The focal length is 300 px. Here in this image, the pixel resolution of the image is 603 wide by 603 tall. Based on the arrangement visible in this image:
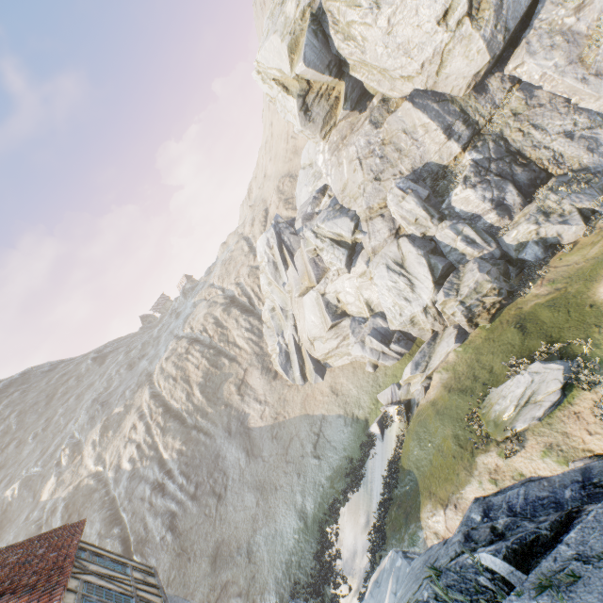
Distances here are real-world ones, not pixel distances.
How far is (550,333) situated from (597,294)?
2.12 metres

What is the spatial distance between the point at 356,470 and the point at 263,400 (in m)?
13.9

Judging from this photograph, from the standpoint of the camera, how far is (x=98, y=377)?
70.8 meters

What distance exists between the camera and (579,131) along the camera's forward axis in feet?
50.8

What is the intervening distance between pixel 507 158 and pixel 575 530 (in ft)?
64.9

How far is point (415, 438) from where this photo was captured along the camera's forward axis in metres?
15.8

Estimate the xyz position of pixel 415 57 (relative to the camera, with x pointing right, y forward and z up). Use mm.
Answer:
(6749, 17922, 14534)

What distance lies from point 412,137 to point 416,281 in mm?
9672

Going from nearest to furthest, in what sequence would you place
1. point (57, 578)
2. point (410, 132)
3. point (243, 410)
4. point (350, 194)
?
point (57, 578)
point (410, 132)
point (350, 194)
point (243, 410)

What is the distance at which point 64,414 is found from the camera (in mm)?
63781

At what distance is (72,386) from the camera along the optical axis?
7581 cm

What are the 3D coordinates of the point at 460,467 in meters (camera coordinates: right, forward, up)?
(6.67, 12.67, -6.99)

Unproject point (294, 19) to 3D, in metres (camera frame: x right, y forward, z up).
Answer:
(-0.48, 20.33, 19.03)

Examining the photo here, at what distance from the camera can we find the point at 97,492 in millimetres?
35906

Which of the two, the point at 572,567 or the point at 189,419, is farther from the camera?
the point at 189,419

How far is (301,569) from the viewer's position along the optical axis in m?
18.0

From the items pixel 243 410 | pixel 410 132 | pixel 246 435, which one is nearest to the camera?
pixel 410 132

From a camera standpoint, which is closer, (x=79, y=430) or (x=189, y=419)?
(x=189, y=419)

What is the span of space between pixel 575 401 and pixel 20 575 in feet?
54.3

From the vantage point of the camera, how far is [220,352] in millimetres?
40031

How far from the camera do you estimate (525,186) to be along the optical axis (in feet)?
54.7

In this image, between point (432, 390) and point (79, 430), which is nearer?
point (432, 390)

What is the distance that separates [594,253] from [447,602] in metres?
15.3
